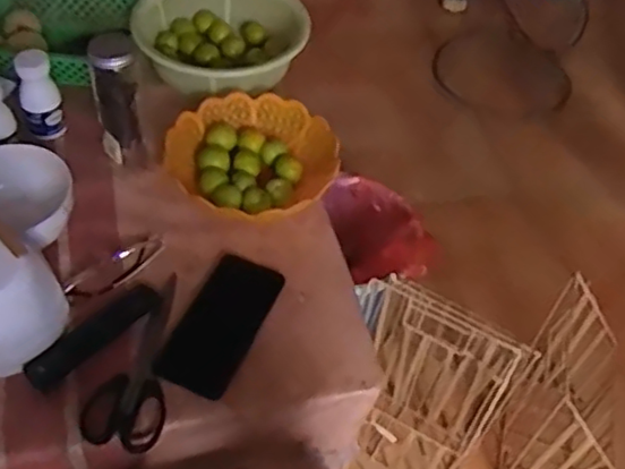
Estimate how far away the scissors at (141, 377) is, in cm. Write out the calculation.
Edge pixels: (176, 284), (79, 429)
Real size across the view: about 17.5 cm
Size in the image = sqrt((176 - 79)^2 + (429 - 284)^2) = 174 px
Focal length: about 710 px
Distance = focal length * real size / size in the image = 710 * 17.5 / 174 = 71.4 cm
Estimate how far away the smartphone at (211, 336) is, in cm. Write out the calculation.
Edge pixels: (255, 263), (183, 387)
Real size across the view: about 14.9 cm
Size in the image = sqrt((255 - 183)^2 + (387 - 263)^2) = 143 px
Distance = focal length * real size / size in the image = 710 * 14.9 / 143 = 74.0 cm
